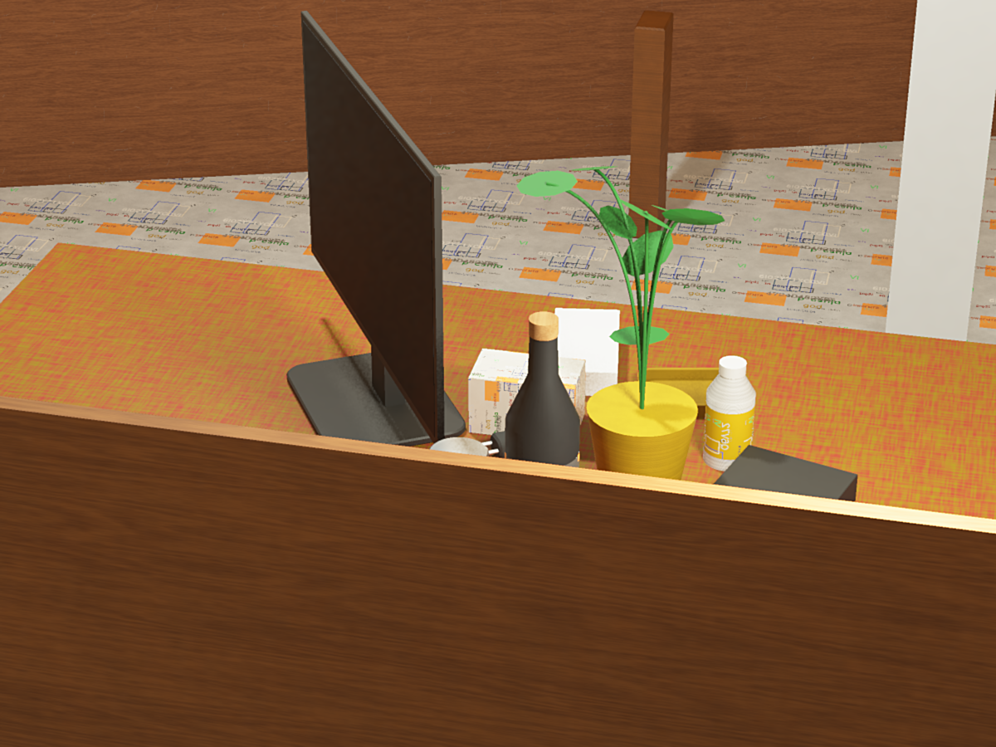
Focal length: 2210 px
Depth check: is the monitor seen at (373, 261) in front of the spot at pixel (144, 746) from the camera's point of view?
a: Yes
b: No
b
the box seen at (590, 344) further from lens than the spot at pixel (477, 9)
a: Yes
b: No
b
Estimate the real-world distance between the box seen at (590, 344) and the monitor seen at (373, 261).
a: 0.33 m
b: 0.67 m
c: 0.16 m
a
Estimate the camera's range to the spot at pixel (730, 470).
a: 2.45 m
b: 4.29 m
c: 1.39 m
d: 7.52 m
a
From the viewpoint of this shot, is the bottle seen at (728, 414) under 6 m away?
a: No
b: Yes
b
